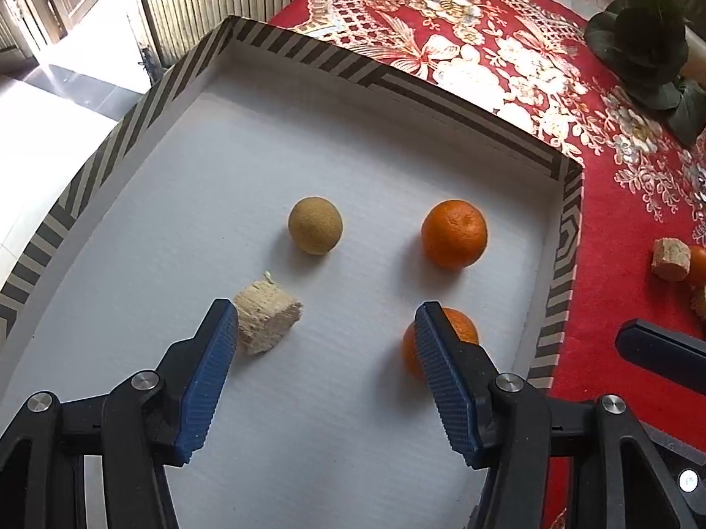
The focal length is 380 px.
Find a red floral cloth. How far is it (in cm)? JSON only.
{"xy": [452, 22], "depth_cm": 26.7}
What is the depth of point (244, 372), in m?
0.151
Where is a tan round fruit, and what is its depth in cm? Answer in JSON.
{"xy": [316, 225], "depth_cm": 16.1}
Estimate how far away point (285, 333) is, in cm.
15.7
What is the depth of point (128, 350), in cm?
14.9
